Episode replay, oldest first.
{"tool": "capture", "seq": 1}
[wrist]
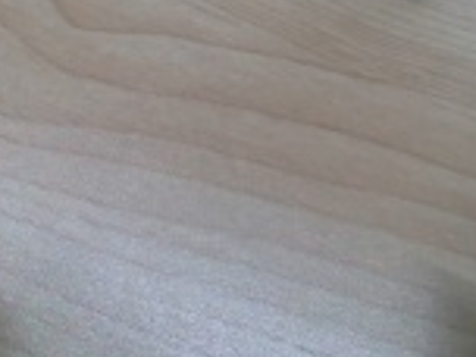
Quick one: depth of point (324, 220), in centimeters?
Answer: 11.4 centimeters
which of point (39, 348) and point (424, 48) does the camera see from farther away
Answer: point (424, 48)
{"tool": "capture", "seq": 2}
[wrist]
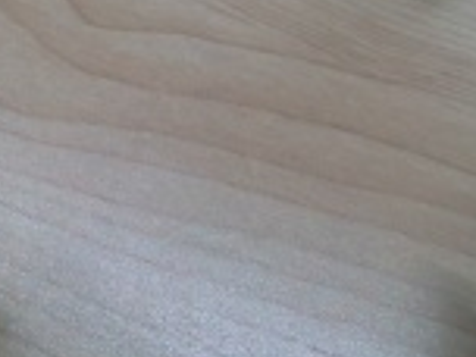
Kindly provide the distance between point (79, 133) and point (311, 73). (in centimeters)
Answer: 4.4 centimeters
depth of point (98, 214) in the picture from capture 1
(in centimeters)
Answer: 11.1 centimeters
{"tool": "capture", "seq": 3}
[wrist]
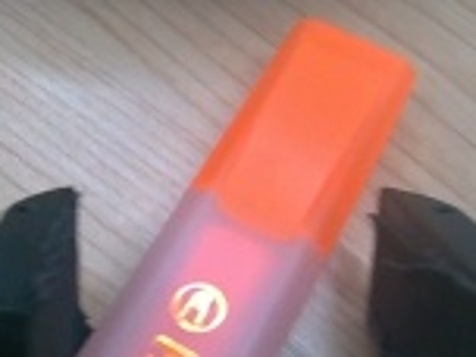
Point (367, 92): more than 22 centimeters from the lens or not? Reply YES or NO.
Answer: NO
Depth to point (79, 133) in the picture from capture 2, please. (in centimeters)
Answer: 11.9 centimeters
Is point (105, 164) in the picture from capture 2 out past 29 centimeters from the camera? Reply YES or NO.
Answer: NO
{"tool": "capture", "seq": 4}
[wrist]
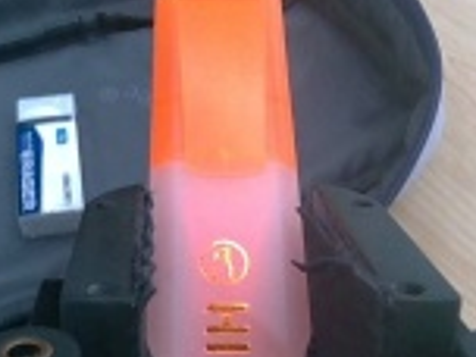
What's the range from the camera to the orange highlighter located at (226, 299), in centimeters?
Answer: 8.7 centimeters
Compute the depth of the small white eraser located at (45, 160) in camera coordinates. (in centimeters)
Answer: 18.7 centimeters
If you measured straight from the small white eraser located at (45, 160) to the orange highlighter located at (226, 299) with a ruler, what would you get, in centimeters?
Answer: 11.5 centimeters
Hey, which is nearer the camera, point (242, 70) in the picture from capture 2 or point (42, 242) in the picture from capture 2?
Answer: point (42, 242) in the picture from capture 2
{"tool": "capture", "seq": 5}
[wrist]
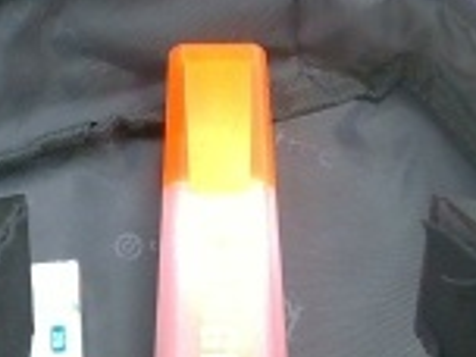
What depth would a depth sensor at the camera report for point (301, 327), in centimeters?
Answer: 14.7 centimeters
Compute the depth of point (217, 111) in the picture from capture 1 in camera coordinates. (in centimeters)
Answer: 12.4 centimeters
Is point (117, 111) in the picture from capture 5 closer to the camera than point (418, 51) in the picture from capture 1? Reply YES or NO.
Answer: NO
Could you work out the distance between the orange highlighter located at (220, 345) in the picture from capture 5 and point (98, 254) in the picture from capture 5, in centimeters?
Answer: 4.0 centimeters
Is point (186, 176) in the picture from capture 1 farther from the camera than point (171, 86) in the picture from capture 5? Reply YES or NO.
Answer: NO
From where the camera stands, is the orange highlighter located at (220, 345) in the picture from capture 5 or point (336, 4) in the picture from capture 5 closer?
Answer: the orange highlighter located at (220, 345) in the picture from capture 5
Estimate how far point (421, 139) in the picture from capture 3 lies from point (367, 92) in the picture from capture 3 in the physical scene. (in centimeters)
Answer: 2.1 centimeters
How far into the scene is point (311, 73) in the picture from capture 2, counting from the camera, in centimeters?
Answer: 13.0 centimeters
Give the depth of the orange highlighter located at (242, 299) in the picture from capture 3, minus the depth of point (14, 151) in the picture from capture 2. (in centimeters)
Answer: -2.2 centimeters
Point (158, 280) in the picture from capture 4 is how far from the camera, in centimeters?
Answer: 8.9 centimeters
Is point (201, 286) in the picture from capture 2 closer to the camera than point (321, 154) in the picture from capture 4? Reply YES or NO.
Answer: YES
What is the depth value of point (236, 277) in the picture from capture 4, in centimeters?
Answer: 8.9 centimeters
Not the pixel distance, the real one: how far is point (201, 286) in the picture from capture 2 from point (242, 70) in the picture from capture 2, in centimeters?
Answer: 4.4 centimeters
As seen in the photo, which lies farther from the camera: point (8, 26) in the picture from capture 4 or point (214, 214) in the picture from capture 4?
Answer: point (8, 26) in the picture from capture 4
